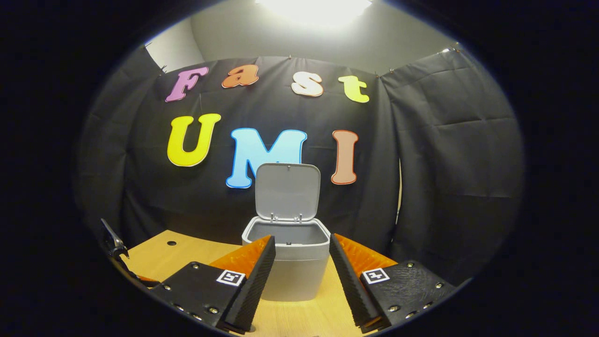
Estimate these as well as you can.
**Question:** Calculate the distance from the spot at (405, 187) to the spot at (383, 190).
Options: 132 mm | 251 mm
**Answer:** 132 mm

**Question:** Tell me the distance from the viewpoint to the spot at (276, 192).
Options: 643 mm | 435 mm
**Answer:** 435 mm

**Question:** Please determine how far apart the spot at (257, 63) and the spot at (252, 191) are.
Options: 490 mm | 882 mm
**Answer:** 882 mm

**Question:** How far apart, point to point, are the spot at (349, 168) and the spot at (204, 108)?
Options: 1218 mm | 573 mm | 835 mm | 393 mm
**Answer:** 835 mm

**Question:** How far back from the lens is the spot at (252, 191)?
Options: 611 mm | 871 mm
**Answer:** 611 mm

**Question:** How far does the camera sit from the spot at (204, 108)?
Options: 65 mm | 586 mm | 136 mm | 282 mm
**Answer:** 586 mm

**Question:** Does the spot at (405, 187) lie beyond 440 mm of the camera?
Options: No | Yes
**Answer:** Yes

**Question:** Give me the range from the camera to the spot at (257, 63).
Options: 666 mm | 945 mm | 469 mm
**Answer:** 666 mm

